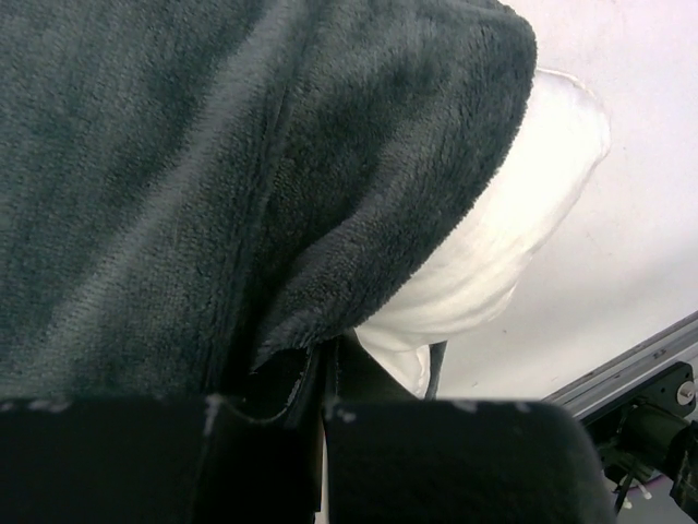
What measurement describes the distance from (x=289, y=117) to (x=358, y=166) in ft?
0.069

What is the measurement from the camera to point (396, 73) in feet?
0.360

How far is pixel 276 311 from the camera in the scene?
0.113 meters

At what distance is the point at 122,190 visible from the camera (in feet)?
0.349

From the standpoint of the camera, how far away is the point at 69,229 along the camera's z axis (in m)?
0.103

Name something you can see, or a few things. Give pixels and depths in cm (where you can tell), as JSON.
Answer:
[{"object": "pillowcase", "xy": [218, 164], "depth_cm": 10.5}, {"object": "pillow", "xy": [513, 229]}]

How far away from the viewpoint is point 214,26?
0.376 feet

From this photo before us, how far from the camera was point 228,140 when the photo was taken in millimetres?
105

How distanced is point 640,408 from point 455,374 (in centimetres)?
23.8

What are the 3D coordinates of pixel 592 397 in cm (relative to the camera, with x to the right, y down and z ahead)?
(26.9, 14.3, 46.4)

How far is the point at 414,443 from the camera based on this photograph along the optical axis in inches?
1.31

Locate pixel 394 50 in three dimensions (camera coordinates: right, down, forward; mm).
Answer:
(13, -54, 110)

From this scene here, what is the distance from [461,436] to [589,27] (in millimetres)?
472

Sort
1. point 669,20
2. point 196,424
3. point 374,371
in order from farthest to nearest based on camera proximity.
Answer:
1. point 669,20
2. point 374,371
3. point 196,424

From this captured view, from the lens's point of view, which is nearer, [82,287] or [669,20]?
[82,287]

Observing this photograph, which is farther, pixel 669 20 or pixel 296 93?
pixel 669 20

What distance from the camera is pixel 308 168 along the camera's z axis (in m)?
0.112

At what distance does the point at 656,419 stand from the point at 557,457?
54.8cm
